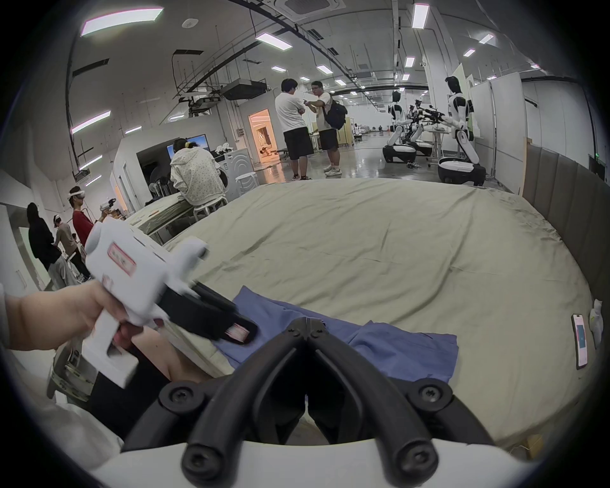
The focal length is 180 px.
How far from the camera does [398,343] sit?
23.4 centimetres

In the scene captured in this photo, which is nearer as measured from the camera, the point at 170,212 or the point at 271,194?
the point at 271,194

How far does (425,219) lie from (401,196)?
9.25 inches

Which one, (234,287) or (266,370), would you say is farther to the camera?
(234,287)

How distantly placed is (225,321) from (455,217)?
74.2 cm

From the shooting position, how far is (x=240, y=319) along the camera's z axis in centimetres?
19.4

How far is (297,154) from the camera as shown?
2.597 m

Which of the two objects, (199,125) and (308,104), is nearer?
(308,104)

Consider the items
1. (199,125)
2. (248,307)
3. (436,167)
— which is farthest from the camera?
(199,125)

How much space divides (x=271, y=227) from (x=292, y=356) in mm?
647

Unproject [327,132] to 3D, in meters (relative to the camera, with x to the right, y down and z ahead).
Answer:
(0.387, -1.879, 2.679)

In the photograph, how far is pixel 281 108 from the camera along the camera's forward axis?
215.0 cm

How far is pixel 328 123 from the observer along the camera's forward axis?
254.0 centimetres

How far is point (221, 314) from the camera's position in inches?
6.89

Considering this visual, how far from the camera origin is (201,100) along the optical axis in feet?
15.848

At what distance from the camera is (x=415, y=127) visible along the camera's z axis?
11.787 feet

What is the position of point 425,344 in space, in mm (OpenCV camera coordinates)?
(192, 160, 215)

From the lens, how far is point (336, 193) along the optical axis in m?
0.893

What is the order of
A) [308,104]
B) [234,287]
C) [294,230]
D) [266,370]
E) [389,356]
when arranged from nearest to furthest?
[266,370]
[389,356]
[234,287]
[294,230]
[308,104]

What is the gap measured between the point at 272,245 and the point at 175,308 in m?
0.450

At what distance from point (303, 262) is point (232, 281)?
0.678 feet

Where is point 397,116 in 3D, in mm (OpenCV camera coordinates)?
(1866, -2559, 2721)

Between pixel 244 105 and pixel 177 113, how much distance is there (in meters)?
2.977
